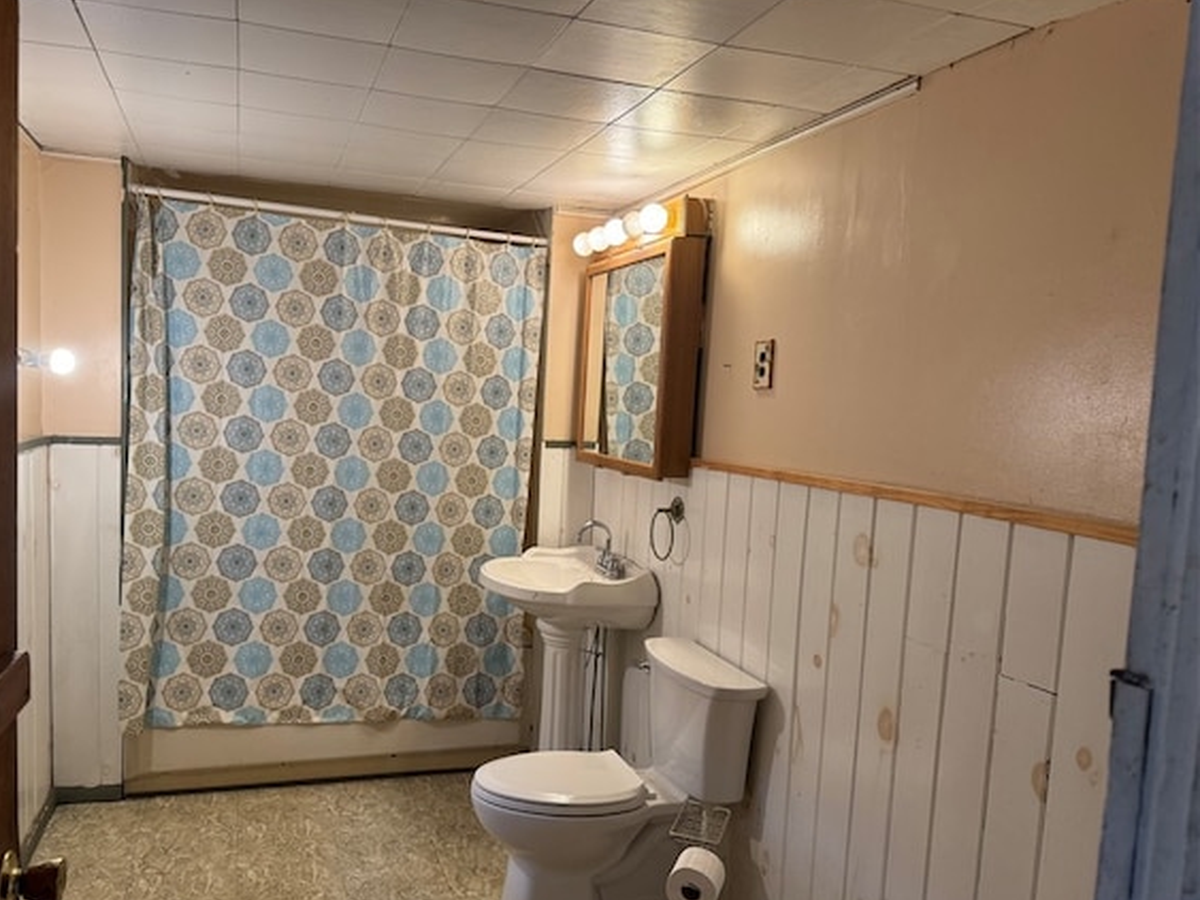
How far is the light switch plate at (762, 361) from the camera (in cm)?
238.3
